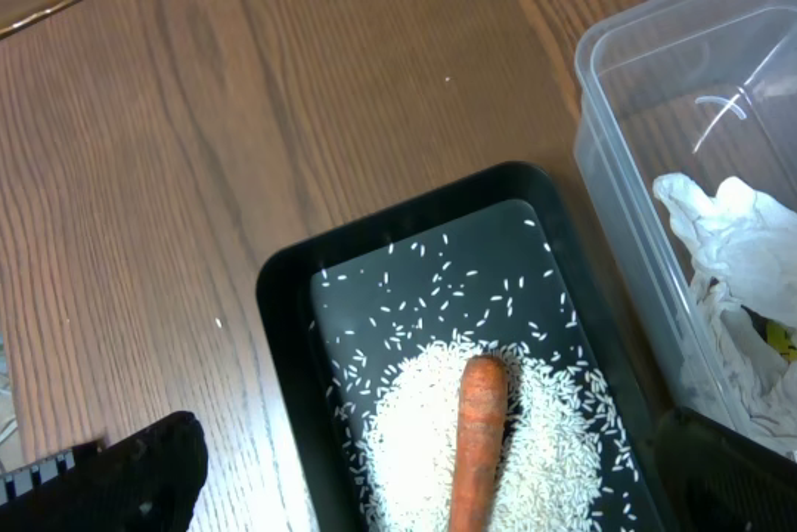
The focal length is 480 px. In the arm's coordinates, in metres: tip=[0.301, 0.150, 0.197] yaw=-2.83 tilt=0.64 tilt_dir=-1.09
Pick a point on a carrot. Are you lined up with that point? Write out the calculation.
Carrot: at (483, 401)
Spot straight below the gripper: (463, 381)
Gap right in the picture ≈ 0.011 m
Gap up in the picture ≈ -0.010 m
Picture right, in the arm's axes = (cos(yaw), sin(yaw)) = (cos(-2.83), sin(-2.83)) = (-0.952, -0.307)
Picture up, in the arm's axes = (-sin(yaw), cos(yaw)) = (0.307, -0.952)
Move = gap right × picture right + gap up × picture up = 0.011 × (-0.952, -0.307) + (-0.010) × (0.307, -0.952) = (-0.014, 0.006) m
Target = tip + move = (0.301, 0.150) + (-0.014, 0.006) = (0.287, 0.156) m
Length of the move = √((-0.014)² + 0.006²) = 0.015 m
Lined up (within 0.02 m)? 0.015 < 0.02, so yes
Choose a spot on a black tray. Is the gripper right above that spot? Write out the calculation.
Black tray: at (315, 305)
Spot straight below the gripper: (463, 381)
Gap right in the picture ≈ -0.099 m
Gap up in the picture ≈ 0.047 m
Picture right, in the arm's axes = (cos(yaw), sin(yaw)) = (cos(-2.83), sin(-2.83)) = (-0.952, -0.307)
Picture up, in the arm's axes = (-sin(yaw), cos(yaw)) = (0.307, -0.952)
Move = gap right × picture right + gap up × picture up = -0.099 × (-0.952, -0.307) + 0.047 × (0.307, -0.952) = (0.109, -0.014) m
Target = tip + move = (0.301, 0.150) + (0.109, -0.014) = (0.410, 0.136) m
Length of the move = √(0.109² + (-0.014)²) = 0.110 m
Lined up (within 0.02 m)? 0.110 ≥ 0.02, so no
